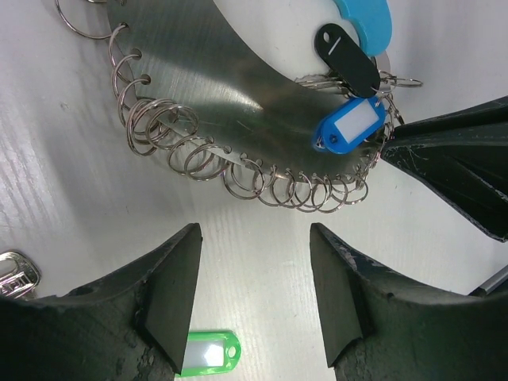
Query: Which vertical line of a 3x3 composition grid lies closer to the blue-tagged key located at column 344, row 128: left or right?
Result: right
Query: With a dark bar growing down from the image's top, would the light-blue curved grip stay uncovered longer than the blue-tagged key located at column 344, row 128?
Result: no
